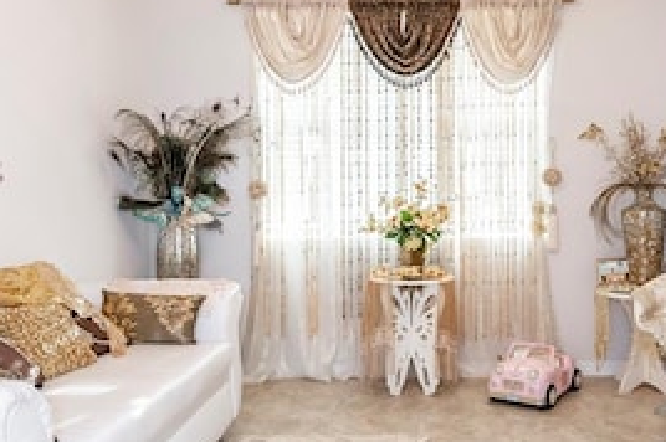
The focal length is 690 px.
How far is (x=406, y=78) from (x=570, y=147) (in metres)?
1.16

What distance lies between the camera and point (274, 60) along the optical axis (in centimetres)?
454

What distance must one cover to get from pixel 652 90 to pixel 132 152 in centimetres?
326

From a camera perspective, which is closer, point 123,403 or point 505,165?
point 123,403

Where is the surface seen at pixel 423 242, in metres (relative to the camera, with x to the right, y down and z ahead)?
(0.55, 0.12, 3.99)

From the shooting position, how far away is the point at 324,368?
4513 mm

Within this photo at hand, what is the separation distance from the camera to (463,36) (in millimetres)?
4357

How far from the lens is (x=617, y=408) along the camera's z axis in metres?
3.65

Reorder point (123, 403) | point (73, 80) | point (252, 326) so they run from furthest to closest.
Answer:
point (252, 326) → point (73, 80) → point (123, 403)

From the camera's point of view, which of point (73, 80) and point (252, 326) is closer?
point (73, 80)

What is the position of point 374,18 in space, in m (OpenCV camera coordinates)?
(0.29, -1.28, 4.40)

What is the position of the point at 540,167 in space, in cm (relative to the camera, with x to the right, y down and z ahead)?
(136, -35, 433)

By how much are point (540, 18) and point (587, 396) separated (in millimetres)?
2361

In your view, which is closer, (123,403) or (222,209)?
(123,403)

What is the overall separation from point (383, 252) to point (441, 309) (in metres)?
0.58

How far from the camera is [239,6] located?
4.62 meters

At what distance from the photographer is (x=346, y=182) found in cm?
450

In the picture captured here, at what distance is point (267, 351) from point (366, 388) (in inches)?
28.9

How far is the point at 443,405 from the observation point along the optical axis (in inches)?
152

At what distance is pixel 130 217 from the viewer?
4.54 m

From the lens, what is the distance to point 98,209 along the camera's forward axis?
4152 millimetres

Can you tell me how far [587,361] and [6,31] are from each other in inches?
146

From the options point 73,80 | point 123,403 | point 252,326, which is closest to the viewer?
point 123,403
